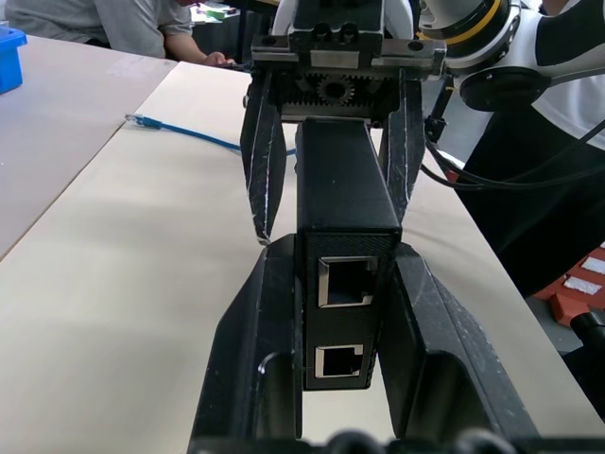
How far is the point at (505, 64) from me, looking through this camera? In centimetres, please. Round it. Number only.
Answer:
28
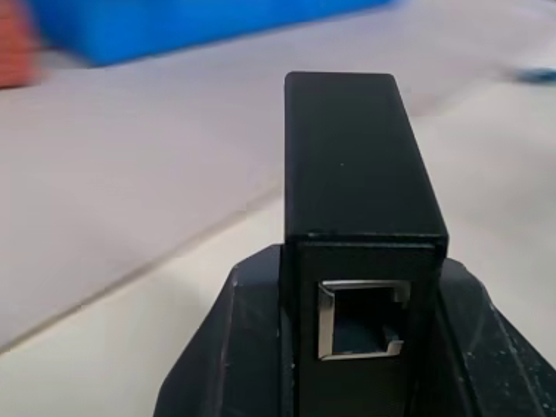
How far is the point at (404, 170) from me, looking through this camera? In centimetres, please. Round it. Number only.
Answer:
8
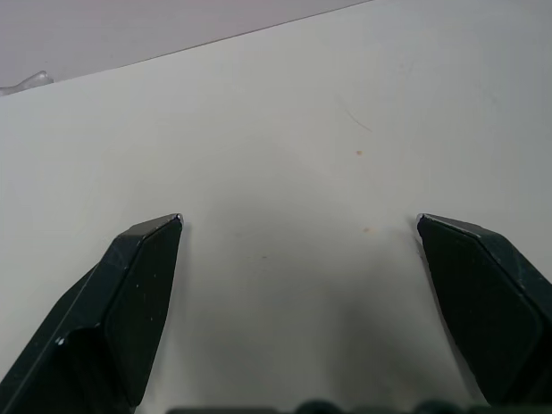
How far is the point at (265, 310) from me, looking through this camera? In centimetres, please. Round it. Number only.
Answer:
9
